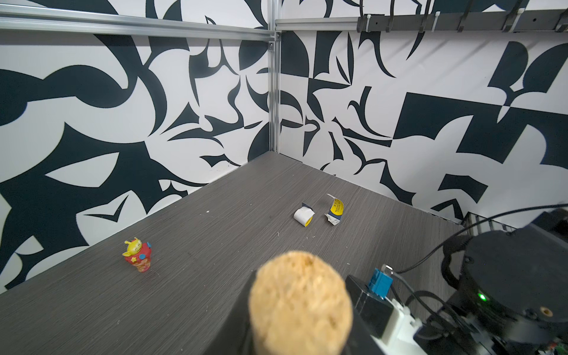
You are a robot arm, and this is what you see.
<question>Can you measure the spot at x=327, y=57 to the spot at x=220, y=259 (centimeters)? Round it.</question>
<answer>The distance is about 64 centimeters.</answer>
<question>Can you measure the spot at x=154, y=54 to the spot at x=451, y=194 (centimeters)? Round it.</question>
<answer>The distance is about 87 centimeters.</answer>
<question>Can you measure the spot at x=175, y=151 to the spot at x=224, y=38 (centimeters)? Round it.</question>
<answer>The distance is about 33 centimeters.</answer>
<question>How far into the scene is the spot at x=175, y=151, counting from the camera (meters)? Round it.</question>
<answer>The depth is 0.57 meters.</answer>
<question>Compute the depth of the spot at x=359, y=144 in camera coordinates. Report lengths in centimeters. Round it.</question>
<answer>The camera is 70 centimeters from the spot at x=359, y=144.</answer>
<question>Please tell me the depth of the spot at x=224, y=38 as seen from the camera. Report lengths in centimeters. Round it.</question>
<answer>It's 56 centimeters away.</answer>
